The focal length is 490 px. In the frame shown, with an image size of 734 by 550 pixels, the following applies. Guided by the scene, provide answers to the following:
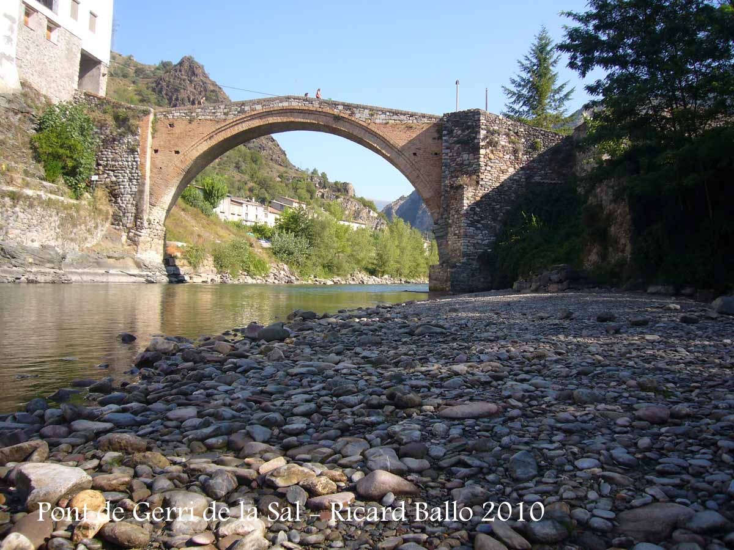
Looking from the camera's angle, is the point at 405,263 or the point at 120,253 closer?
the point at 120,253

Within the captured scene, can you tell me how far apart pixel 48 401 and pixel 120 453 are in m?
1.42

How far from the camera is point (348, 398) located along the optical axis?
268 cm

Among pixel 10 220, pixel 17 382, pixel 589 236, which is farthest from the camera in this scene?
pixel 10 220

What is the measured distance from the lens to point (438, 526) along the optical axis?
144 cm

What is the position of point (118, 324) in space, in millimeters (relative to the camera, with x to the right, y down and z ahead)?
(-3416, 685, 6742)

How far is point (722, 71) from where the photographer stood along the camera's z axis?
737 cm

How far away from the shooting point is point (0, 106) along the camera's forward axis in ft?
54.4

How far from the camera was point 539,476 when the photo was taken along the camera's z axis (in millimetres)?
1653

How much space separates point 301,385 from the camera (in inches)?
125

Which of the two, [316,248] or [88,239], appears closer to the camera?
[88,239]

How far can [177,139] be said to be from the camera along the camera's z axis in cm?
1878

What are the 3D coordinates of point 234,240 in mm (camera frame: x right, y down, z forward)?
(-7430, -1939, 27531)

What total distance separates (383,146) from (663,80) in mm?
10801

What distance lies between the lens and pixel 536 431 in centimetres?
204

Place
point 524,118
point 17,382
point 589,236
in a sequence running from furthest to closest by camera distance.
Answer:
point 524,118
point 589,236
point 17,382

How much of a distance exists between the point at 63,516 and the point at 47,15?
23.1 meters

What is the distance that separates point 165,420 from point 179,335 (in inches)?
141

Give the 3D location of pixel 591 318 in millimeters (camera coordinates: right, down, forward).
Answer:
(2407, 463, 5270)

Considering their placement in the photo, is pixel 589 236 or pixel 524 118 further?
pixel 524 118

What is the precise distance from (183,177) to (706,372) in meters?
19.5

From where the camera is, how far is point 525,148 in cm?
1507

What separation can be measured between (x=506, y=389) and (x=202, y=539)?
5.75 ft
